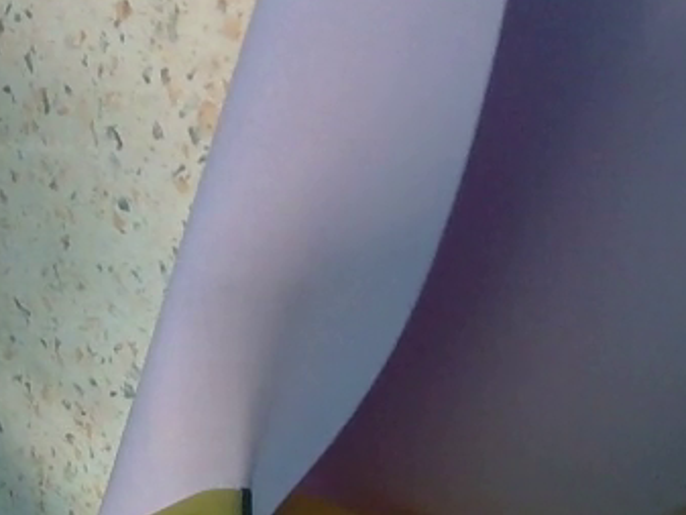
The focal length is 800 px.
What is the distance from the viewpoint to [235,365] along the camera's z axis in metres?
0.090

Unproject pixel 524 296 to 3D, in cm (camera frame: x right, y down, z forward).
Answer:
(1.6, 0.3, 7.4)

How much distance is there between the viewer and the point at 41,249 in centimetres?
14.4

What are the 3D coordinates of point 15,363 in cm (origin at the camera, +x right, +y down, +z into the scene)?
(-6.8, 2.2, 15.9)

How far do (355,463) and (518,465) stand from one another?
0.064 feet

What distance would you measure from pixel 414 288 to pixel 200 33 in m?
0.050

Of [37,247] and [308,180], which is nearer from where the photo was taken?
[308,180]

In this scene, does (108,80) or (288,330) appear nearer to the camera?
(288,330)

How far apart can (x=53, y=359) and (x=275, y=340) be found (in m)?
0.079

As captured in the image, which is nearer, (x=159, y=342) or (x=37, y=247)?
(x=159, y=342)

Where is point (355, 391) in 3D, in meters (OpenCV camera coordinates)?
(0.001, 0.013, 0.081)

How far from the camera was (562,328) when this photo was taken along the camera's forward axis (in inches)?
2.87

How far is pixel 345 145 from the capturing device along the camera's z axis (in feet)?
0.256

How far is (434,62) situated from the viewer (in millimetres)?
72

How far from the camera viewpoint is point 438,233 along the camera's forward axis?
0.244 feet

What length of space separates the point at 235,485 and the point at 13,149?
86 millimetres

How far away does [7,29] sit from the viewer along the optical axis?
0.139 meters

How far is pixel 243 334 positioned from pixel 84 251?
5.7cm

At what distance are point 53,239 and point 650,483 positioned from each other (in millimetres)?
106

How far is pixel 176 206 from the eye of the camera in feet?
0.376

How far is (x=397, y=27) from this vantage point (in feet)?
0.241

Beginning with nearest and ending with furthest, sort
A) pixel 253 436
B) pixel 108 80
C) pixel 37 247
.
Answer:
pixel 253 436 → pixel 108 80 → pixel 37 247

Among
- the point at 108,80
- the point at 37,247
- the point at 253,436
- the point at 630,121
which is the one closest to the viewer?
the point at 630,121
